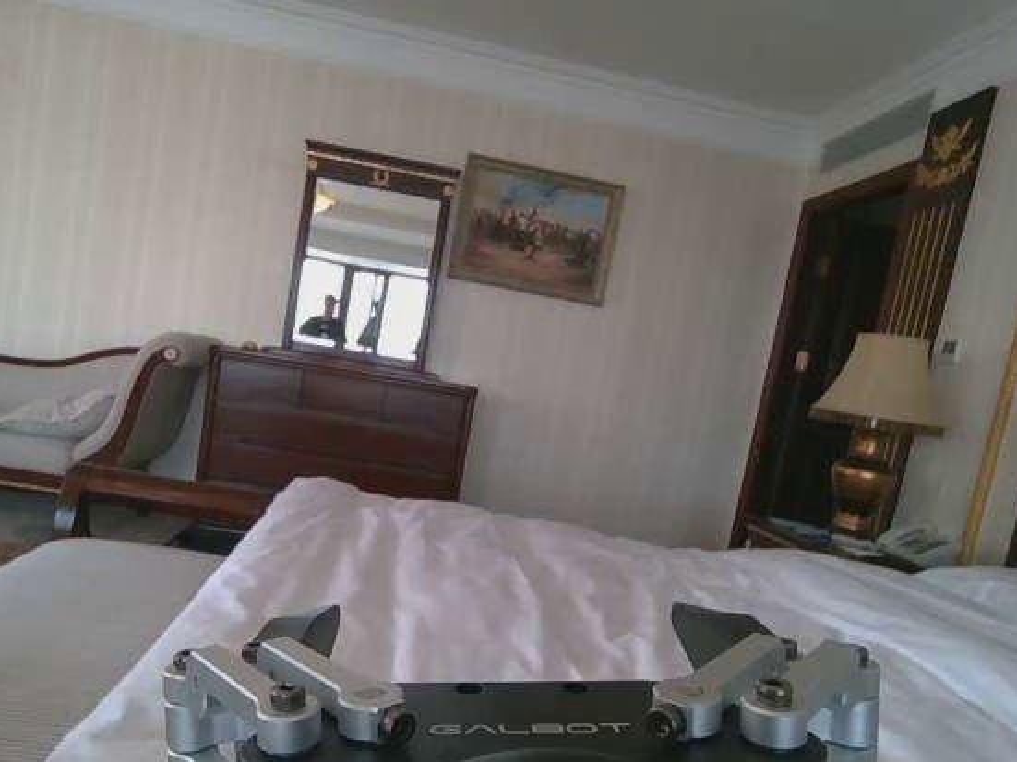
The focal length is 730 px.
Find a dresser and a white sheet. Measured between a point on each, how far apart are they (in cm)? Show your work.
Dresser: pixel (290, 414), depth ≈ 314.6 cm
White sheet: pixel (454, 591), depth ≈ 108.1 cm
Gap in the image plane ≈ 83.6 cm
Depth gap = 314.6 - 108.1 = 206.5 cm
Straight-line distance = √(gap in the image plane² + depth gap²) = √(83.6² + 206.5²) = 222.8 cm
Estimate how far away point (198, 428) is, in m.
3.429
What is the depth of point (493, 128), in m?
3.541
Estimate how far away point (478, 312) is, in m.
3.650
